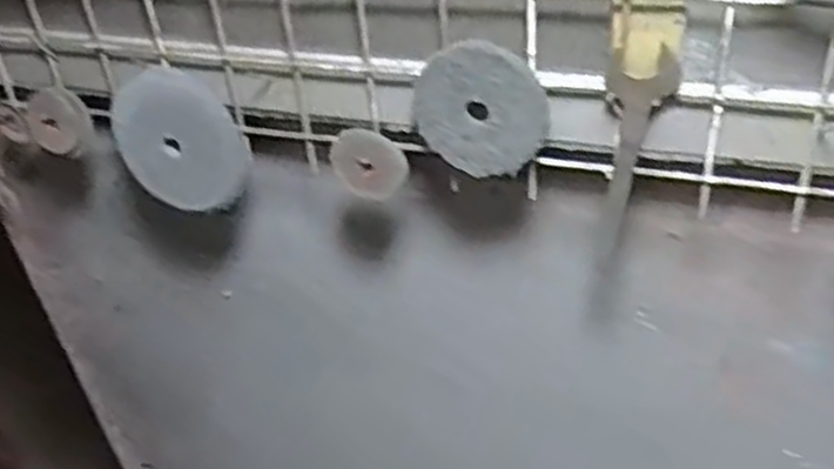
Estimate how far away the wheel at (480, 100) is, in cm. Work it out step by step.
Endpoints: (480, 39), (480, 179)
Actual span ≈ 9.0 cm
Span in pixels = 179 − 39 = 140 px
Focal length ≈ 860 px
Depth = focal length × actual span ÷ span in pixels = 860 × 9.0 ÷ 140 = 55.3 cm
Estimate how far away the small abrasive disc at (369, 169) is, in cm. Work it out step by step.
Endpoints: (335, 139), (400, 187)
Actual span ≈ 5.8 cm
Span in pixels = √((400 − 335)² + (187 − 139)²) = 81 px
Depth = focal length × actual span ÷ span in pixels = 860 × 5.8 ÷ 81 = 61.6 cm
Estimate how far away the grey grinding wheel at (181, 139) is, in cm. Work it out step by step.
Endpoints: (180, 70), (180, 210)
Actual span ≈ 10.7 cm
Span in pixels = 210 − 70 = 140 px
Depth = focal length × actual span ÷ span in pixels = 860 × 10.7 ÷ 140 = 65.7 cm
